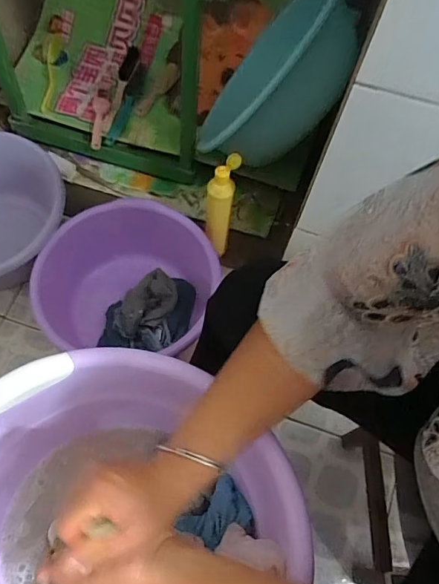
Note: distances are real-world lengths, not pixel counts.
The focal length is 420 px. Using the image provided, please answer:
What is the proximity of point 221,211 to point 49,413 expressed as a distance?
549 millimetres

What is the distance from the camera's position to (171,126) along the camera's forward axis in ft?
3.679

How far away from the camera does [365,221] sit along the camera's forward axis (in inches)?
14.22

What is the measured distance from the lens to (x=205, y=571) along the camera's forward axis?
29.5cm

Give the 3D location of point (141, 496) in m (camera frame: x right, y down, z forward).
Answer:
(-0.063, 0.165, 0.303)

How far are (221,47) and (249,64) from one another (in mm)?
250

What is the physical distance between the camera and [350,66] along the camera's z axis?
861 millimetres

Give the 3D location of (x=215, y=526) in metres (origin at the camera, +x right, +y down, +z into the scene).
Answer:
(-0.006, 0.278, 0.446)

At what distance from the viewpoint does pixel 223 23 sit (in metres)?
1.192

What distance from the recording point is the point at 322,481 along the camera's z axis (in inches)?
30.66

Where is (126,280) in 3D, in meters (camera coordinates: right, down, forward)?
(-0.226, -0.010, 1.004)

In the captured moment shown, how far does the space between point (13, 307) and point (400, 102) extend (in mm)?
791

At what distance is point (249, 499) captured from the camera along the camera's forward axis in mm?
443

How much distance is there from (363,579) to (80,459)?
565 mm

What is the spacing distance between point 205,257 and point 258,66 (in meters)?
0.386

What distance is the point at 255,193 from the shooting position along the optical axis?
1054mm

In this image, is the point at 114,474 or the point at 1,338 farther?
the point at 1,338

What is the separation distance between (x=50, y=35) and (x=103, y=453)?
3.682ft

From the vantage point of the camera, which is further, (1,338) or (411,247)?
(1,338)

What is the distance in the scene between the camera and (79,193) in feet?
3.539
